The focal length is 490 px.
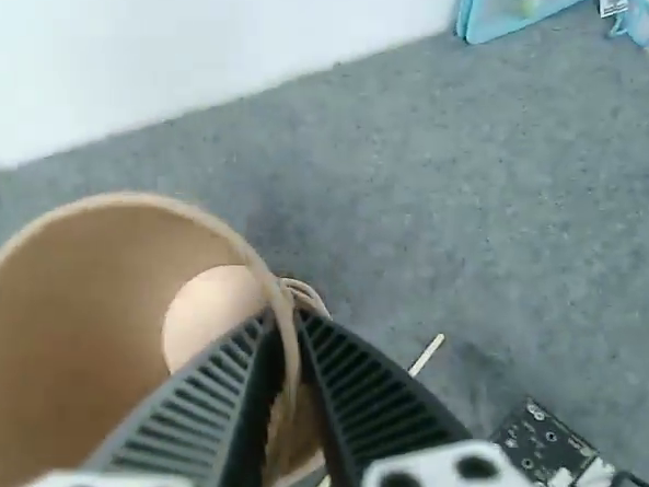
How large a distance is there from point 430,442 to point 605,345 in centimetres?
36.8

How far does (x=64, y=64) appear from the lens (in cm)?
37.0

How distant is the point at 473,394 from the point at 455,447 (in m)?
0.301

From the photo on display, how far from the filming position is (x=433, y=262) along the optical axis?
15.93 inches

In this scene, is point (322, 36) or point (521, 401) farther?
point (322, 36)

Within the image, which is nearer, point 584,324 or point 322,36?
point 584,324

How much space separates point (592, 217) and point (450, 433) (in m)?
0.427

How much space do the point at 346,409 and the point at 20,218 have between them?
384mm

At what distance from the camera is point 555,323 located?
39.0 centimetres

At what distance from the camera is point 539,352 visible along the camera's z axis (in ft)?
1.234

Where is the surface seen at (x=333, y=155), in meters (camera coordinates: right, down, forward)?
(0.008, -0.079, 0.447)

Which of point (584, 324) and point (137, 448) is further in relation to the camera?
point (584, 324)

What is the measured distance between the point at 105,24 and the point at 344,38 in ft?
0.720

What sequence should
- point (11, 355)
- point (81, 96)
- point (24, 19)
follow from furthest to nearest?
point (81, 96)
point (24, 19)
point (11, 355)

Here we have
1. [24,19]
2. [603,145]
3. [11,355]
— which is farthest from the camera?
[603,145]

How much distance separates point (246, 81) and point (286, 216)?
0.147 m

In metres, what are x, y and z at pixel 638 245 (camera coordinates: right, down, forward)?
(0.278, 0.002, 0.436)

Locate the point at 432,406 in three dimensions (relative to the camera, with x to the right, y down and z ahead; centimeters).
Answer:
(2.0, 3.0, 9.0)

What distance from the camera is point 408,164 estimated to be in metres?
0.451

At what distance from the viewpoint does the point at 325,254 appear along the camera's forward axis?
1.302ft

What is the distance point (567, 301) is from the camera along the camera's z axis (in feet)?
1.315

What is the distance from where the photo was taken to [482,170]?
457 mm

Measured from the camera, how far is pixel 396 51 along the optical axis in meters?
0.524
